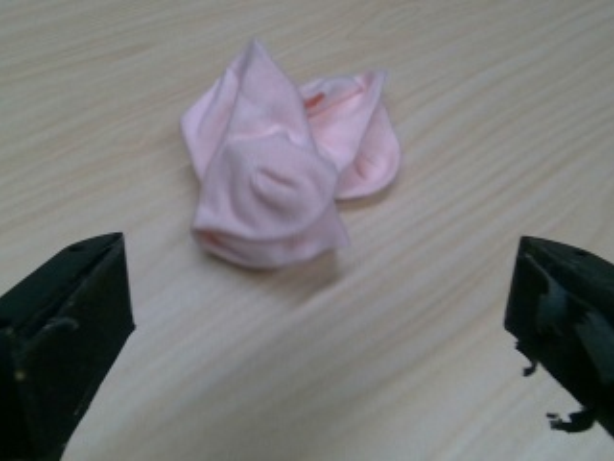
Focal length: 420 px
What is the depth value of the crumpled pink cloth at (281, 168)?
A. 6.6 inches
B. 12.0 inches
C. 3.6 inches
A
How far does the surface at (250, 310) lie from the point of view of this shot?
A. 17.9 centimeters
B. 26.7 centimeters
A
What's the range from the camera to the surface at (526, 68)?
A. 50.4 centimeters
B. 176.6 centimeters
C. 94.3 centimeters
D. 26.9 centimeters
D
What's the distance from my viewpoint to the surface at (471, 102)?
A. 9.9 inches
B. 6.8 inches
A
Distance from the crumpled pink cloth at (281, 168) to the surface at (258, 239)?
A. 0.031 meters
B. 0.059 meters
A
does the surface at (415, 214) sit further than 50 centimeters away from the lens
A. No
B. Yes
A
